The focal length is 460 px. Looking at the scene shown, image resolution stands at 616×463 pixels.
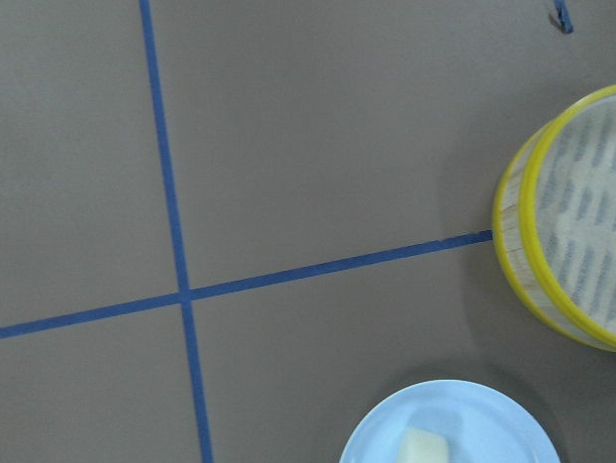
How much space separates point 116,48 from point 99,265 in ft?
0.703

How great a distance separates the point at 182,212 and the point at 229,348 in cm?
13.1

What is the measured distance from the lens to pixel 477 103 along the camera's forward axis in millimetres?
435

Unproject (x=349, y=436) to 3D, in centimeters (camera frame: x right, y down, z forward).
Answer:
(3.5, 17.6, 39.4)

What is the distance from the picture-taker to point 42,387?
40.8 cm

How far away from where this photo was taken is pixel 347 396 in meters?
0.399

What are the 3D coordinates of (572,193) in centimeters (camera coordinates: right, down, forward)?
(22.7, -3.2, 39.4)

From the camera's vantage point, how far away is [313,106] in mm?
440

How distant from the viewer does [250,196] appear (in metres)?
0.429

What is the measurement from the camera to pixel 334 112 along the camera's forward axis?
0.438 m

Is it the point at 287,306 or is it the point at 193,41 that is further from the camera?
the point at 193,41

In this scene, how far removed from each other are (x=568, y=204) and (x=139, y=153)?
38.9cm

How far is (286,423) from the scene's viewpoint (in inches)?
15.64

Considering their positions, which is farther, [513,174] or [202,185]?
[202,185]

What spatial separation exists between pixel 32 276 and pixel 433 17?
452 millimetres

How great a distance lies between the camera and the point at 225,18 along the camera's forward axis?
17.97 inches

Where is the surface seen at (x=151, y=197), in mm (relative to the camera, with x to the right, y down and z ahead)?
(-146, -31, 431)

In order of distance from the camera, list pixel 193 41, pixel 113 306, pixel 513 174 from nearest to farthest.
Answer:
pixel 513 174 → pixel 113 306 → pixel 193 41

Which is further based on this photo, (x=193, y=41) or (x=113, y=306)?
(x=193, y=41)

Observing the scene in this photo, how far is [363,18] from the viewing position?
45.2 cm

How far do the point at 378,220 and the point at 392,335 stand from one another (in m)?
0.103

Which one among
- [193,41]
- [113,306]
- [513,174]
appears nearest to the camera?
[513,174]

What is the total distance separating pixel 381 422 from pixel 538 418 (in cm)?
13.4
